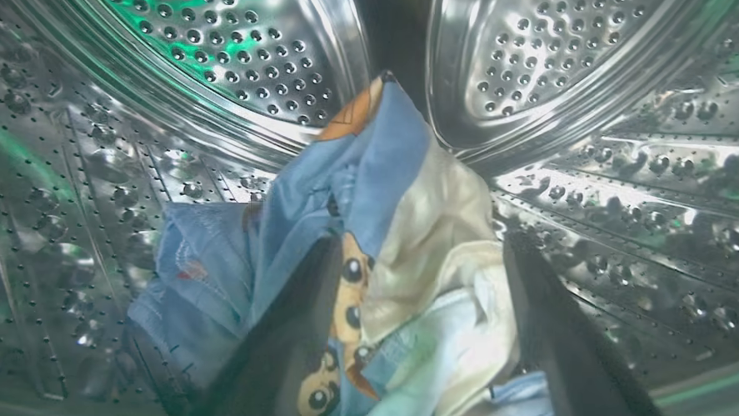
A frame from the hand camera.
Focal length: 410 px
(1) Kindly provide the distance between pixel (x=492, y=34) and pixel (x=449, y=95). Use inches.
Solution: 2
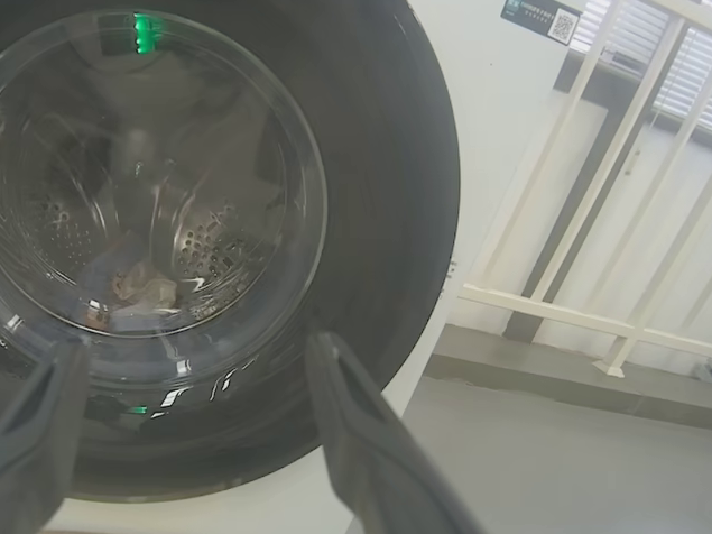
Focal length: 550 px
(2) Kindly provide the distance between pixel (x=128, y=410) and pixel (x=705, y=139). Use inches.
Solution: 76
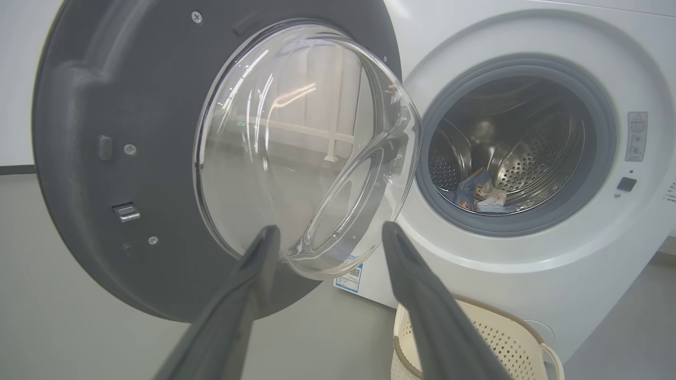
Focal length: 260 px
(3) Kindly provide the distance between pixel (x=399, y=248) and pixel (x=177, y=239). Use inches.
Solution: 8
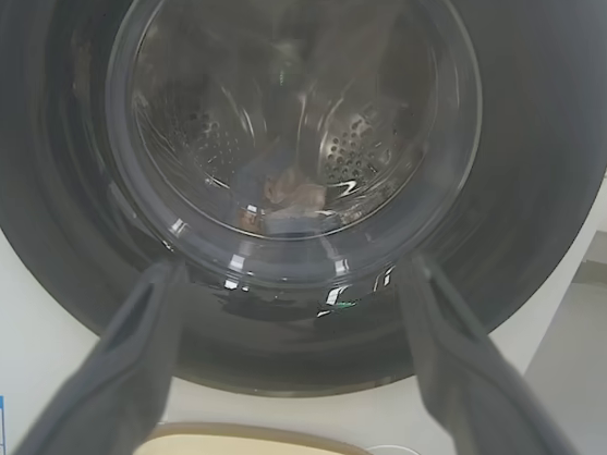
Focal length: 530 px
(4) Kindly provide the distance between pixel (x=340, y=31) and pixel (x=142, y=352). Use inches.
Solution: 14
